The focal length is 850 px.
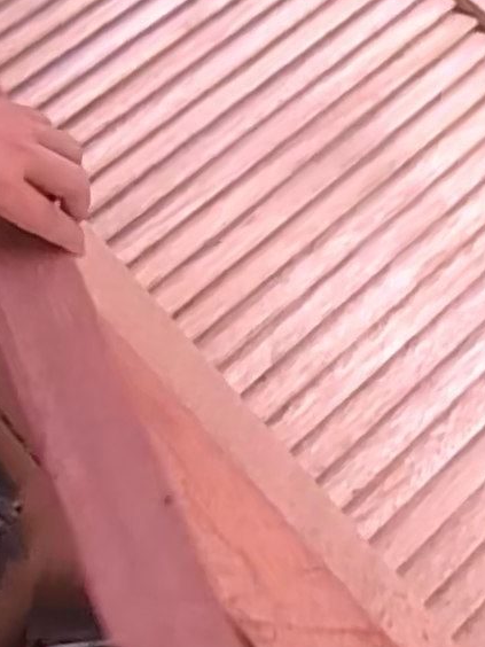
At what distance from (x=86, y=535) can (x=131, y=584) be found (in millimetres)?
37

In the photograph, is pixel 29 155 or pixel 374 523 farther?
pixel 374 523

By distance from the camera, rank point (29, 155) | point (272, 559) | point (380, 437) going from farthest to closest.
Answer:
point (380, 437)
point (272, 559)
point (29, 155)

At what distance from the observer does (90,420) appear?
51.2 cm

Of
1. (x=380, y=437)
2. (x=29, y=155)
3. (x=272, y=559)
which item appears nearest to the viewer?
(x=29, y=155)

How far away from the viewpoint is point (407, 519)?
61.3 centimetres

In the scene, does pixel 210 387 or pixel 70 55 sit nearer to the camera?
pixel 210 387

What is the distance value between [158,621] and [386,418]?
0.23 meters

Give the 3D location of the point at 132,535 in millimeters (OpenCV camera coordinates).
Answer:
(-64, 120, 505)

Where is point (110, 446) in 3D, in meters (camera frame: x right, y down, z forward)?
(-0.078, 0.072, 0.510)

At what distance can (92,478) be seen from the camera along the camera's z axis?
1.659ft

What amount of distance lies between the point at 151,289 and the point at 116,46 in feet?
0.72

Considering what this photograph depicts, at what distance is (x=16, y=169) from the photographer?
474 mm

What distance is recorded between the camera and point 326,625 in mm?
558

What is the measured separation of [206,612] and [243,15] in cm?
48.1

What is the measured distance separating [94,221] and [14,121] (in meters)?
0.17

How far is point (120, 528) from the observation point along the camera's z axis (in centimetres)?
50.4

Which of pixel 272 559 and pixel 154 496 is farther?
pixel 272 559

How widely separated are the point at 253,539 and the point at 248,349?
13.7cm

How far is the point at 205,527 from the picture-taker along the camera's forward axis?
56.8 centimetres

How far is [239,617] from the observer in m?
0.55

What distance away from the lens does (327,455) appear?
24.46 inches

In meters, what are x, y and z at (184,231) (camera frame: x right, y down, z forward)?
(-0.046, -0.072, 0.659)
